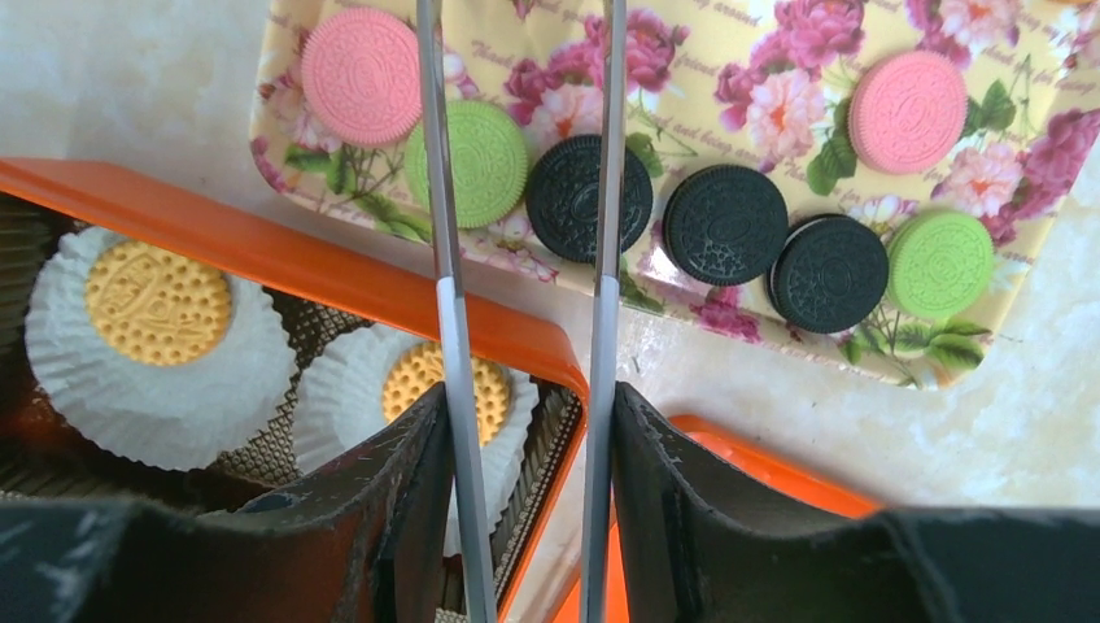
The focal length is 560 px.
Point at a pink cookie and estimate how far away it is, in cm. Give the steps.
Location: (907, 116)
Opposite edges: (908, 52), (908, 173)
Size in pixels = 173 − 52 = 121 px
Physical size ≈ 4.4 cm
Distance from the camera = focal length × physical size ÷ size in pixels = 560 × 4.4 ÷ 121 = 20.4 cm
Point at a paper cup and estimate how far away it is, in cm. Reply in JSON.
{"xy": [337, 414], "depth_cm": 21.9}
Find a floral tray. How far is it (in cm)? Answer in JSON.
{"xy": [746, 68], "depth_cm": 20.6}
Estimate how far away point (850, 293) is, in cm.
21.9
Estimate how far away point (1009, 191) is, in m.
0.228
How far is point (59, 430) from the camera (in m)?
0.209
